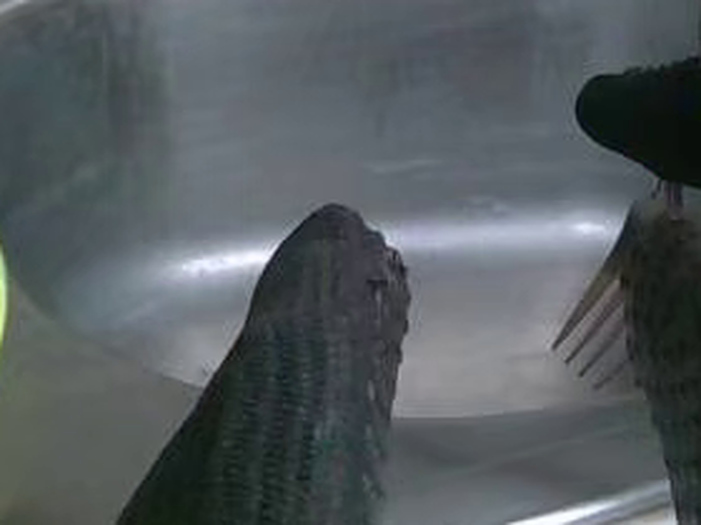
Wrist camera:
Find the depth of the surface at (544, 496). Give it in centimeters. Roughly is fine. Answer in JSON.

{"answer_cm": 19}

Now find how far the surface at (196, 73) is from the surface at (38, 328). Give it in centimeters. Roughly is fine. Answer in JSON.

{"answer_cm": 31}

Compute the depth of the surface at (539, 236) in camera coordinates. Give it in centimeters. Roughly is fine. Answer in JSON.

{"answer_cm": 64}

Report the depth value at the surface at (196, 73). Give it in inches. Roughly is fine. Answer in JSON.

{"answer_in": 20}

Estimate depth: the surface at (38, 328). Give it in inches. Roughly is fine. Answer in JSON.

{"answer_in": 9}

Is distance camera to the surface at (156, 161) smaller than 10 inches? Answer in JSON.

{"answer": false}

